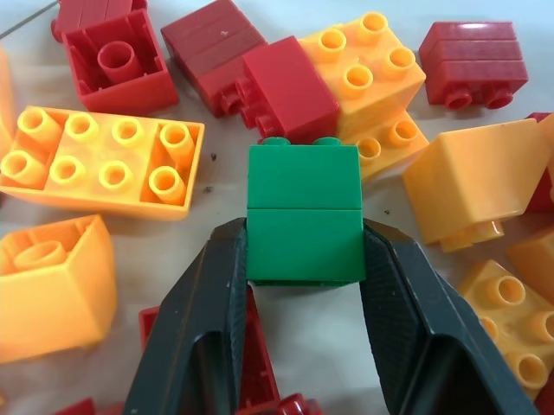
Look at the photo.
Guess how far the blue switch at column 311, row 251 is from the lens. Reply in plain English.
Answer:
This image doesn't seem to have a blue switch in it.
depth of point column 453, row 182
Reply in plain English.
Answer:
The camera is separated from point column 453, row 182 by 99 mm.
Checking: how far is point column 525, row 167 from point column 521, row 301? Reply in plain English.
Answer:
The estimated distance from point column 521, row 301 to point column 525, row 167 is 39 mm.
Give me the depth of the red brick at column 290, row 89. Reply in plain English.
Answer:
Relative to the camera, the red brick at column 290, row 89 sits at a depth of 105 mm.
Do you see a green block anywhere? (yes/no)
Answer:
Yes
